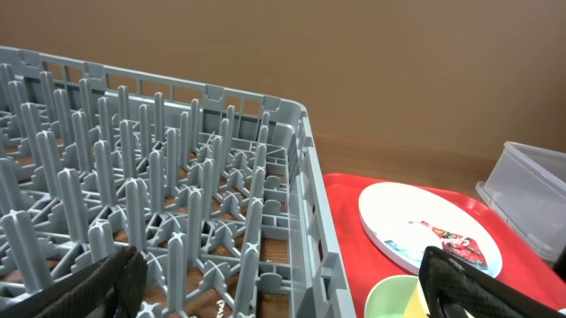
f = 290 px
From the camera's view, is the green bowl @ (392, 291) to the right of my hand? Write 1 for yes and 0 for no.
1

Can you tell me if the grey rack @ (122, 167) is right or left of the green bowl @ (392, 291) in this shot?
Left

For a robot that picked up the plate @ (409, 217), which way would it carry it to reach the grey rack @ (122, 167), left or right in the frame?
Left

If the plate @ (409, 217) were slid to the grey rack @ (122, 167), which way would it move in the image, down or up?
Up

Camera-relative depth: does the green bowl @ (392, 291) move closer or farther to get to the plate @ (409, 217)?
Farther

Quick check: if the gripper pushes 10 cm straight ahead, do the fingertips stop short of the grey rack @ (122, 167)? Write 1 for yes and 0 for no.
1

